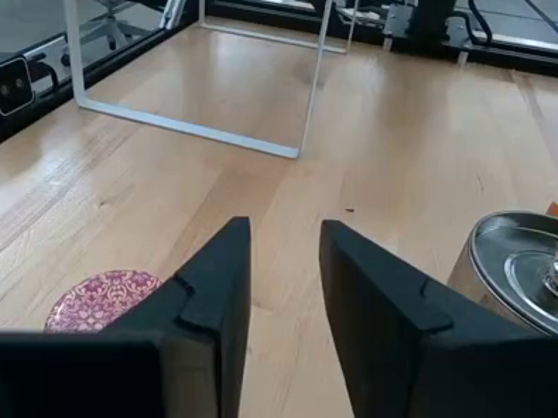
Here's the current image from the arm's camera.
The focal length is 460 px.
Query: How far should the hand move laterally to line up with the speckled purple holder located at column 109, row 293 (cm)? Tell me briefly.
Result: Just about 7.3 centimetres left.
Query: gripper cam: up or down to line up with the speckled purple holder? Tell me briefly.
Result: Down in the wrist-cam view.
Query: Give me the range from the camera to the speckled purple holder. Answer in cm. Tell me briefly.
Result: I'd say 21.0 centimetres.
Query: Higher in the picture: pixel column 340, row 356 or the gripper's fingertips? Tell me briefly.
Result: In the picture, the gripper's fingertips appear higher than pixel column 340, row 356.
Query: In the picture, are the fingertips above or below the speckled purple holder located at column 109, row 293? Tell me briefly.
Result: The fingertips appear above the speckled purple holder located at column 109, row 293 in the picture.
